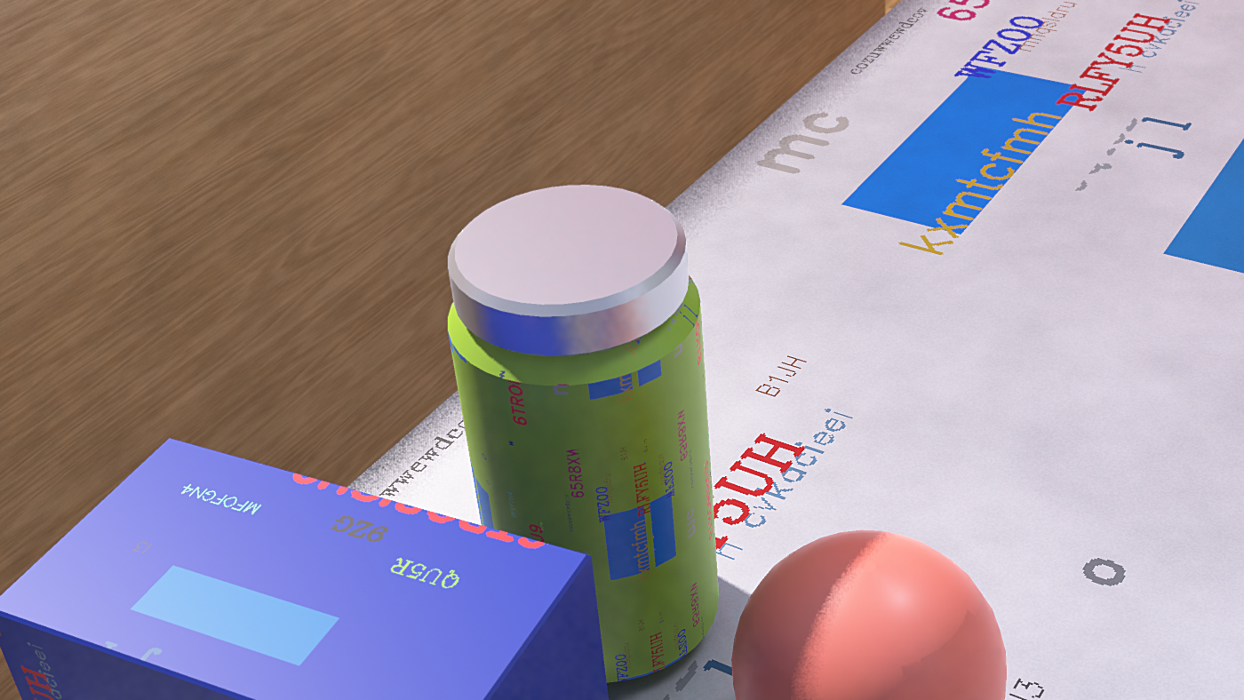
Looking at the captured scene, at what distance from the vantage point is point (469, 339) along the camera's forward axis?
1.337 feet

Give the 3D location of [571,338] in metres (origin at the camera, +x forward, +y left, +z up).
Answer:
(0.390, 0.012, 0.003)

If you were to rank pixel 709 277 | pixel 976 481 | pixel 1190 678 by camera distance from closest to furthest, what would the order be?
pixel 1190 678 < pixel 976 481 < pixel 709 277

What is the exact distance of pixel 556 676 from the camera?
1.233ft

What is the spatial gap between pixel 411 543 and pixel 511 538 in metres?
0.02

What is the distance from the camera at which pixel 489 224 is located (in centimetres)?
41.8

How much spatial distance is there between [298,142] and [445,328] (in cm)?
17.7

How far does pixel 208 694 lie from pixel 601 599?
0.373 feet

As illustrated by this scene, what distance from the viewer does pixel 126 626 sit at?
37.2cm

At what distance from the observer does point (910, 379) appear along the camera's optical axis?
560 millimetres

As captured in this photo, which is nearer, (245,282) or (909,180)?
(909,180)

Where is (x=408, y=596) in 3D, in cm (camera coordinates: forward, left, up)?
(37.3, 4.7, -5.5)

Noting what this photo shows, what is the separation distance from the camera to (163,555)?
390mm

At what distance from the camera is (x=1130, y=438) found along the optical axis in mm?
527

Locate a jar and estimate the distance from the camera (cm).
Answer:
(593, 404), 39.8 cm

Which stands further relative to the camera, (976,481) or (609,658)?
(976,481)

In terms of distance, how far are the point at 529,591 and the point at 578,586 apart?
0.039 feet

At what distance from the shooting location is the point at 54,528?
742mm
